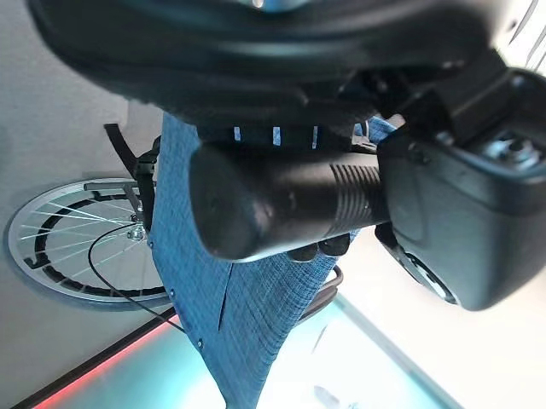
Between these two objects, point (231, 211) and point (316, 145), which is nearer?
point (231, 211)

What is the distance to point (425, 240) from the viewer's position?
7.4cm

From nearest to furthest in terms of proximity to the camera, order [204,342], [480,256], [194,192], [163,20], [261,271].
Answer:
[163,20] < [480,256] < [194,192] < [261,271] < [204,342]

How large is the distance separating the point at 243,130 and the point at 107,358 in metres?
1.444

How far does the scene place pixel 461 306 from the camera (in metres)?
0.075

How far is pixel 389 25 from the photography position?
0.043m

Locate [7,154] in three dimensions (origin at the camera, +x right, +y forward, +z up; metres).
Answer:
(-0.566, 0.517, 0.113)

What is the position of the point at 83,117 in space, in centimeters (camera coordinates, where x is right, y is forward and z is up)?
(-44.6, 57.0, 20.6)

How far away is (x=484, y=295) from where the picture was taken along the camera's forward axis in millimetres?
66

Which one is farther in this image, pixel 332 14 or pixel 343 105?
pixel 343 105

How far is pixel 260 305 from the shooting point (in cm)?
24.9

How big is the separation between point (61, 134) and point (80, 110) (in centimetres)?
6.6

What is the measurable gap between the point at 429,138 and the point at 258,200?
0.042 metres

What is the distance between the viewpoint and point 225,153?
2.87 inches

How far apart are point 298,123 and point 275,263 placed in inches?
6.77

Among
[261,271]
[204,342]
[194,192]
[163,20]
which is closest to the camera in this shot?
[163,20]

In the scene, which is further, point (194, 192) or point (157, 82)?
point (194, 192)

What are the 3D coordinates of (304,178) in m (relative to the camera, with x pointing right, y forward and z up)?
(0.006, 0.077, 0.010)

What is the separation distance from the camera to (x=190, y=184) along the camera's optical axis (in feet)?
0.281

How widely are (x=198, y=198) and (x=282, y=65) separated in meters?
0.050

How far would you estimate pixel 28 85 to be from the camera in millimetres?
485

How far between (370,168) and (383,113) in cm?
3.2

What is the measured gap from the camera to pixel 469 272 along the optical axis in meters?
0.066
